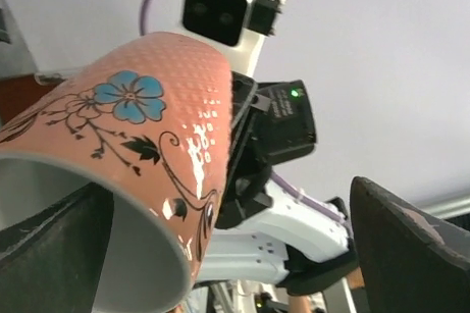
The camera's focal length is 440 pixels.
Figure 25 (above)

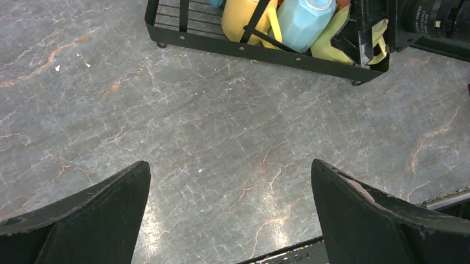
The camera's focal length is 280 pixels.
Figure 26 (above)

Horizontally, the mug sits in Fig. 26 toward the right.
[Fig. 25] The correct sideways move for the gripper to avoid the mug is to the right.
